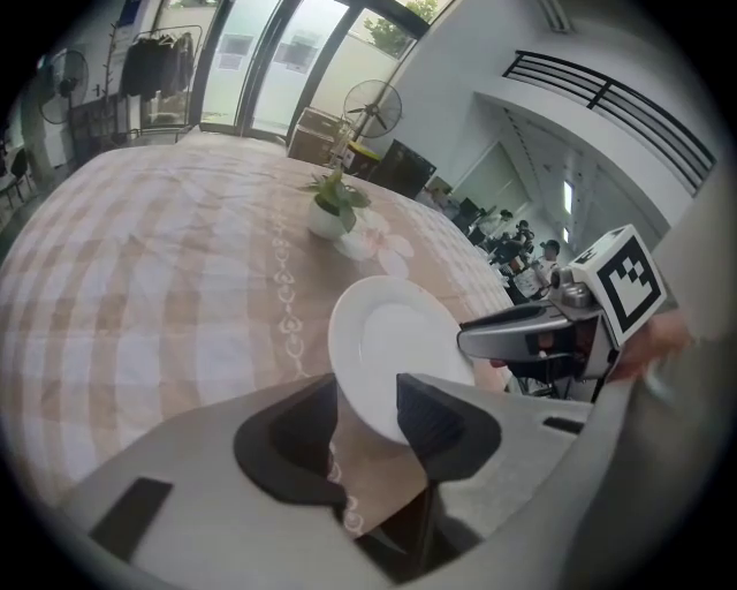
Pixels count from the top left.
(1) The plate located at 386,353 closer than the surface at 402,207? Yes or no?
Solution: yes
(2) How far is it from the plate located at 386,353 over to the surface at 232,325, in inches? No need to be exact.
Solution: approx 5 inches
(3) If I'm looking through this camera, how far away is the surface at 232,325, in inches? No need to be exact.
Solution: I'd say 5 inches.
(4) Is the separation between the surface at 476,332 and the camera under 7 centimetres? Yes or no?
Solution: no
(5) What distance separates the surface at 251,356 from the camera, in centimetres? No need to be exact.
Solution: It's 11 centimetres away.
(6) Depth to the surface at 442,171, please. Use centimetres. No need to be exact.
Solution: I'd estimate 281 centimetres.
